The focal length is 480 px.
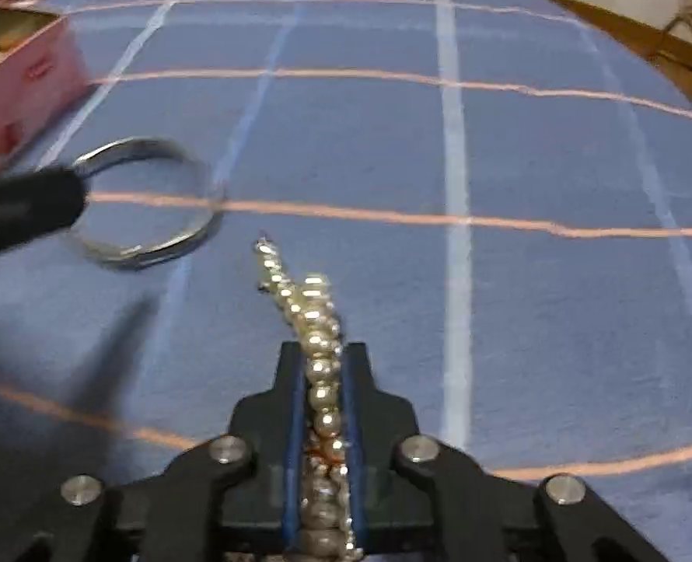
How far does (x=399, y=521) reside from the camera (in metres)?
0.071

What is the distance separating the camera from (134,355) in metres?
0.139

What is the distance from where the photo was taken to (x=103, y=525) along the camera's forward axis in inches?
2.42

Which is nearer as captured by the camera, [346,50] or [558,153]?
[558,153]

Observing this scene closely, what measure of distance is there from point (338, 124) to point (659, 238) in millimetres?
145

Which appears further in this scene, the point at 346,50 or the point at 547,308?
the point at 346,50

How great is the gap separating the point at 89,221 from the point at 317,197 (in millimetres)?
92

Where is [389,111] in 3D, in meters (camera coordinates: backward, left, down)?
(-0.206, -0.020, -0.076)

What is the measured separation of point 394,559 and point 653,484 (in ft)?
0.250

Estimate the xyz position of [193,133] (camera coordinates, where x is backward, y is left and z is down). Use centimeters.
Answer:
(-19.9, 6.8, -6.6)

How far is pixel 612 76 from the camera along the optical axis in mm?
221

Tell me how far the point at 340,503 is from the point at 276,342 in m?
0.058

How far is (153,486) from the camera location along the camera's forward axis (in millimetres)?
73

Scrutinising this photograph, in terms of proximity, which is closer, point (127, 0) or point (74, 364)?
point (74, 364)

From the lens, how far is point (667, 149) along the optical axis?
7.46 inches

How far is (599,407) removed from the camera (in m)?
0.126

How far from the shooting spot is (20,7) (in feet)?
0.654
